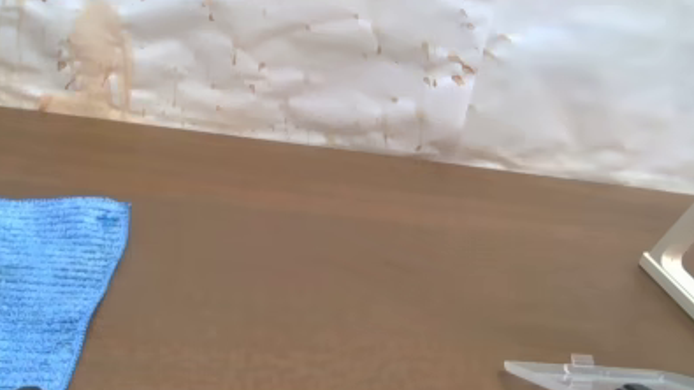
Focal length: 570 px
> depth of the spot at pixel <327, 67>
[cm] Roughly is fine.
Roughly 60cm from the viewpoint.
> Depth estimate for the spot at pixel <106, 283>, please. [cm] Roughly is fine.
Depth: 36cm.
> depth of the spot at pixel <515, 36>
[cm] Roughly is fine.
It's about 62cm away.
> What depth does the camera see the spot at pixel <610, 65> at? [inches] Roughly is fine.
Looks like 26in.
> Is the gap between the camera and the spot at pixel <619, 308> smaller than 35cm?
no
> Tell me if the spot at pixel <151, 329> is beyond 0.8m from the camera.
no
